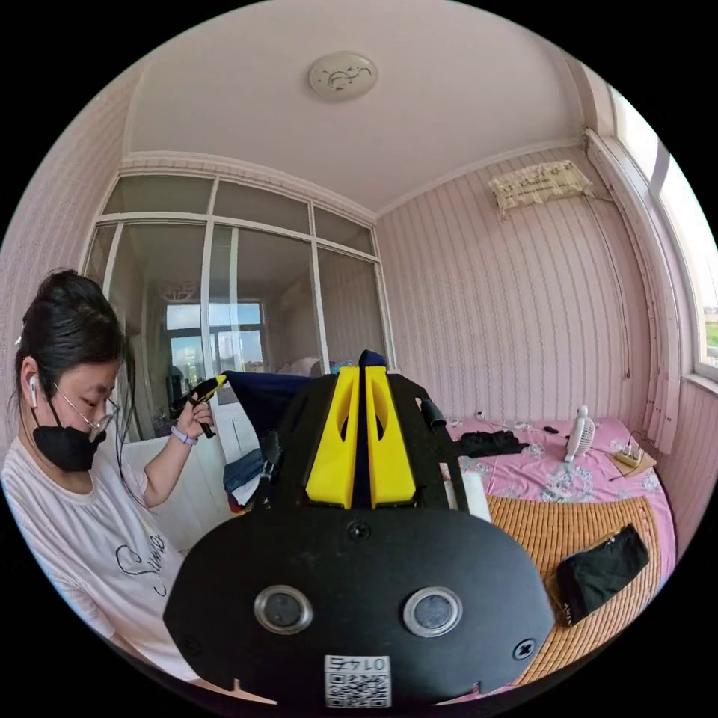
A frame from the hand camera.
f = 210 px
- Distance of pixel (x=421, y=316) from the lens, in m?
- Its depth is about 2.259 metres.
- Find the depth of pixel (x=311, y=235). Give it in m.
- Roughly 1.820 metres.
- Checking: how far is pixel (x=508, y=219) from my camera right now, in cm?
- Roughly 141.5 centimetres from the viewpoint.
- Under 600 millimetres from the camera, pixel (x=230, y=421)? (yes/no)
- No.
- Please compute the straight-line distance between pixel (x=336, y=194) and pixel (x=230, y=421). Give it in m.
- The distance is about 2.459 metres.
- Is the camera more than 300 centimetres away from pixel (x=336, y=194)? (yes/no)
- No.
